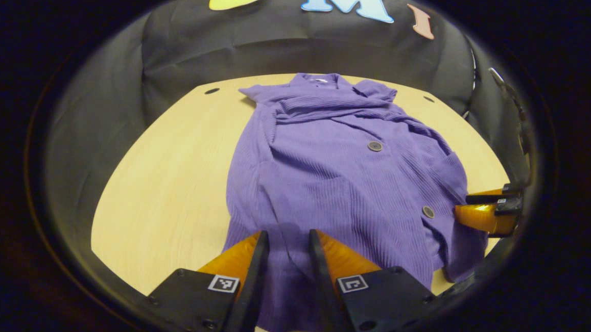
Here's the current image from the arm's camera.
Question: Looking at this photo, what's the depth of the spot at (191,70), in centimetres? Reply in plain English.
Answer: The depth is 52.5cm.

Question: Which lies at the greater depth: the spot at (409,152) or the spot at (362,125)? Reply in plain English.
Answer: It's the spot at (362,125).

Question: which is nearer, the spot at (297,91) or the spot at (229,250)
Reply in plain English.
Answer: Looks like the spot at (229,250).

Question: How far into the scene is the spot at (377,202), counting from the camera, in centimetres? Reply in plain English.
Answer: It's about 16.2cm away.

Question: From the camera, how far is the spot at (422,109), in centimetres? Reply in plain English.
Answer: About 36.5cm.

